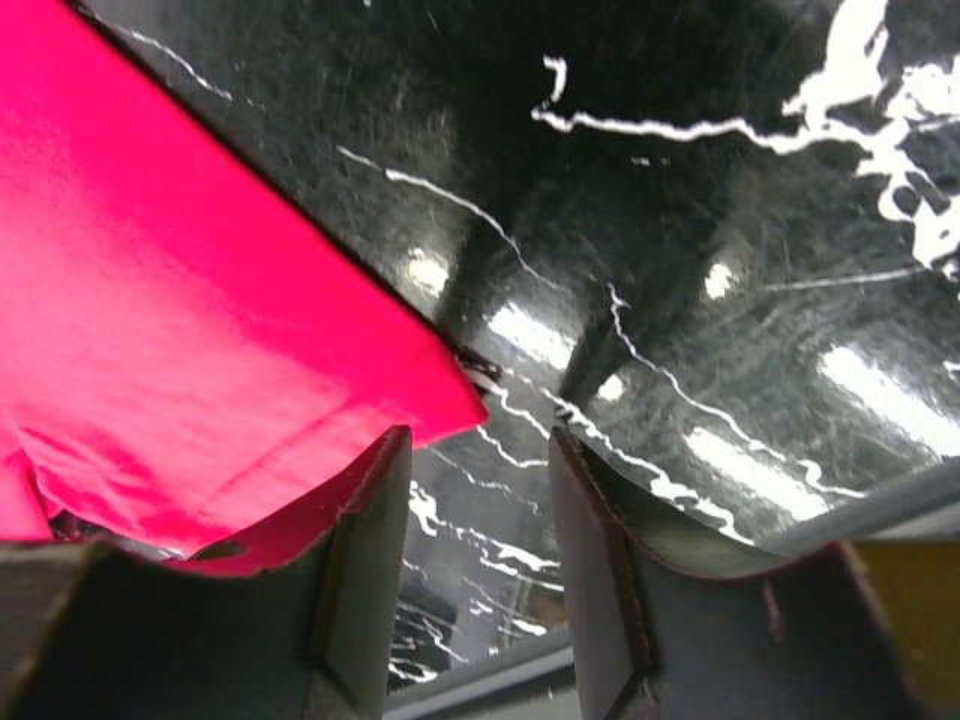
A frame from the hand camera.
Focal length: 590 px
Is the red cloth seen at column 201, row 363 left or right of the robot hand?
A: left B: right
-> A
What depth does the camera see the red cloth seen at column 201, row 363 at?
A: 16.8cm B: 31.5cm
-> A
